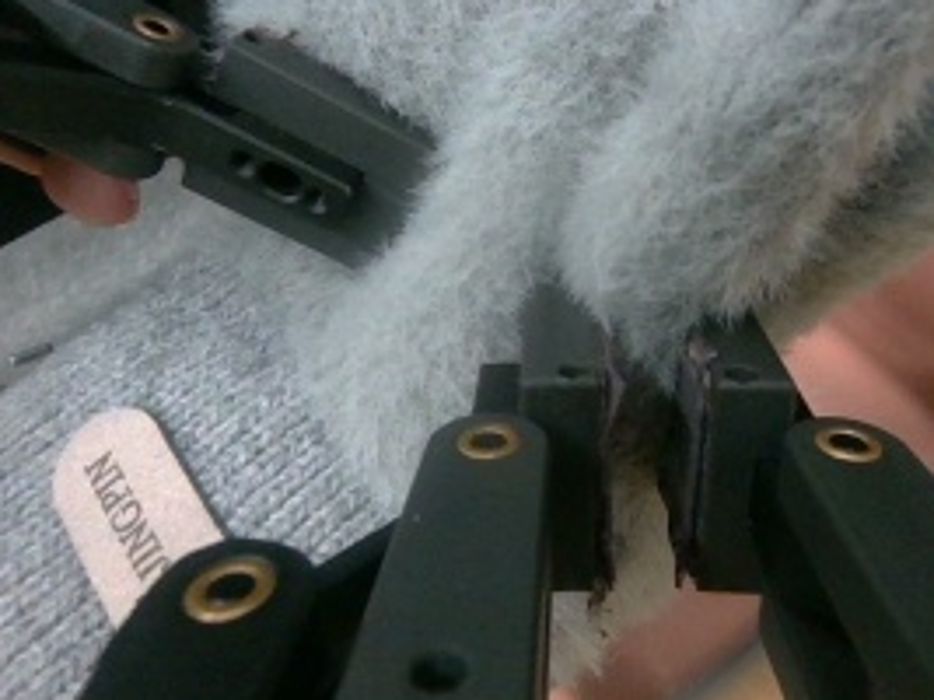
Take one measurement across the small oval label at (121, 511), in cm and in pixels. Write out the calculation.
Physical size ~ 4.7 cm
Opposite edges: (73, 540), (188, 473)
Apparent size = sqrt((188 - 73)**2 + (540 - 473)**2) = 133 px
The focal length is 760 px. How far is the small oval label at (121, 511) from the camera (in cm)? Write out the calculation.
Distance = focal length * physical size / apparent size = 760 * 4.7 / 133 = 26.9 cm
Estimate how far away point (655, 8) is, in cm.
8.6
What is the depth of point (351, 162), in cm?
10.0
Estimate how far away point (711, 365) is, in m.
0.079
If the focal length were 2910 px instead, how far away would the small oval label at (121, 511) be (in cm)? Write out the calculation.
Distance = focal length * physical size / apparent size = 2910 * 4.7 / 133 = 102.8 cm
